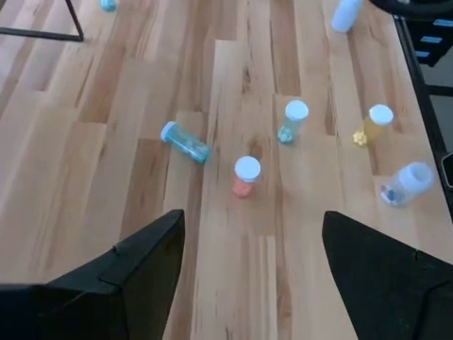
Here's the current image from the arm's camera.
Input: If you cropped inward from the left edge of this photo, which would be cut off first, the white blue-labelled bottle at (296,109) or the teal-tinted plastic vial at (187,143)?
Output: the teal-tinted plastic vial
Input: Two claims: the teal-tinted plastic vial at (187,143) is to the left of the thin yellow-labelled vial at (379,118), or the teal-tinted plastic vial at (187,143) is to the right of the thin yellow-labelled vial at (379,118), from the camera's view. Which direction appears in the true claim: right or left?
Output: left
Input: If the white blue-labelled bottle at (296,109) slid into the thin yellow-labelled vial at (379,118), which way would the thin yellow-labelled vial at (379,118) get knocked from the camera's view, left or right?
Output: right
